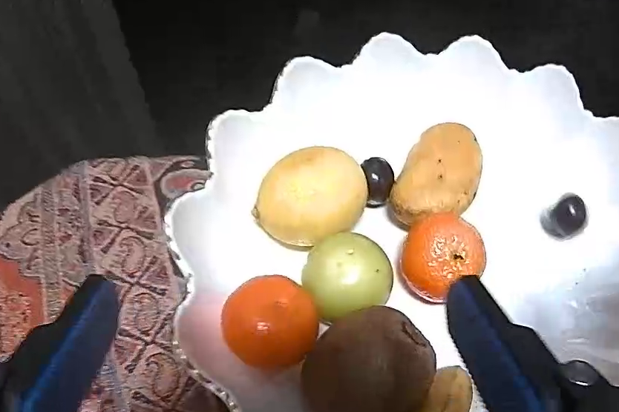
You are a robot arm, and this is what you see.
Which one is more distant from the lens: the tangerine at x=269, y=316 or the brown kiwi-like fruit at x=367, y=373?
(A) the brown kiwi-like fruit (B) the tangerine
(B)
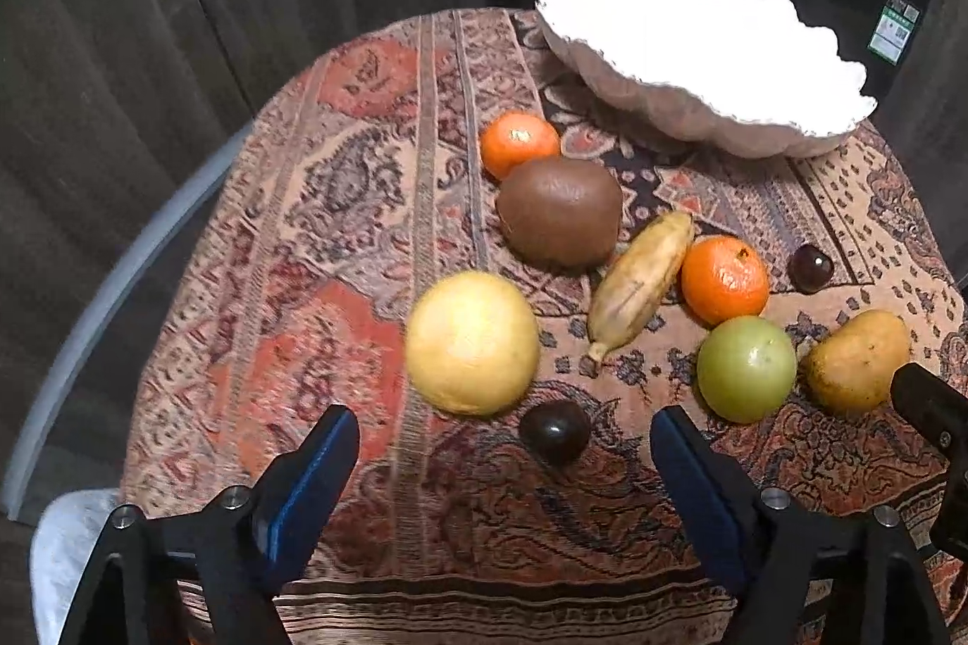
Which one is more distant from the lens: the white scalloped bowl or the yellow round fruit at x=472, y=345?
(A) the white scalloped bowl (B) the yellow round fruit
(A)
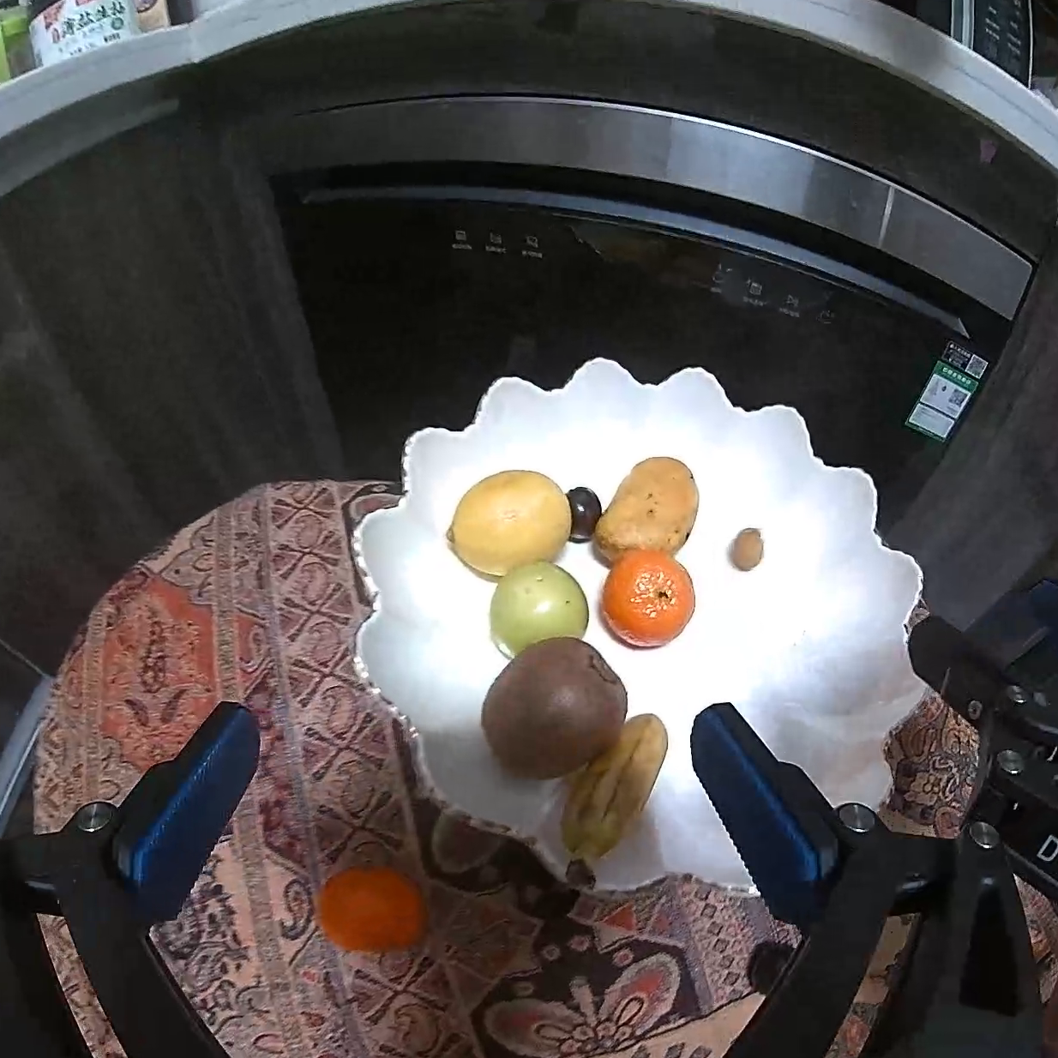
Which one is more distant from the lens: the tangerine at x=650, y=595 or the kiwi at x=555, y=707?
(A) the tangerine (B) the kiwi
(A)
